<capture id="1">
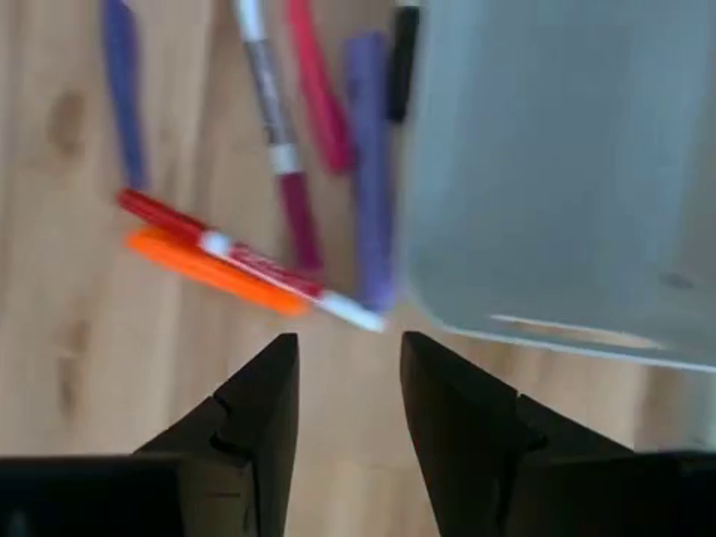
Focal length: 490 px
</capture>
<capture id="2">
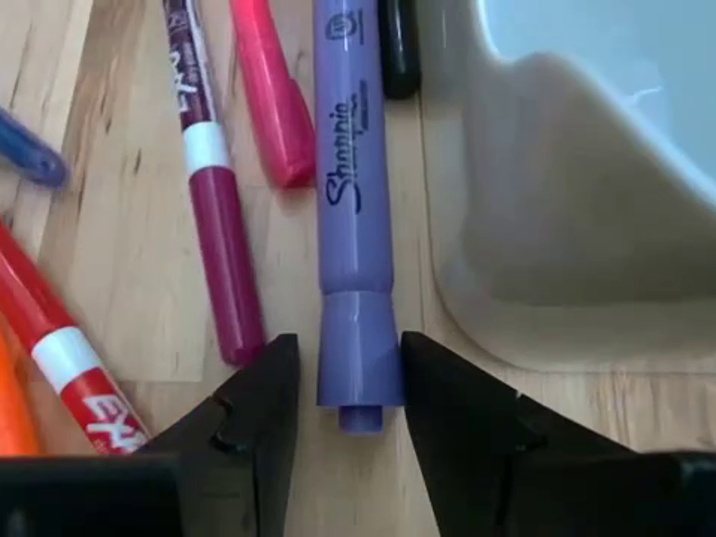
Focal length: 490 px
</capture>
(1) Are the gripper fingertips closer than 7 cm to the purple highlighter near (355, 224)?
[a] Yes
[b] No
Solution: a
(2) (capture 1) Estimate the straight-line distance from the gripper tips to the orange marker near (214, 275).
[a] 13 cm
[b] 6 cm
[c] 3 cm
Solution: a
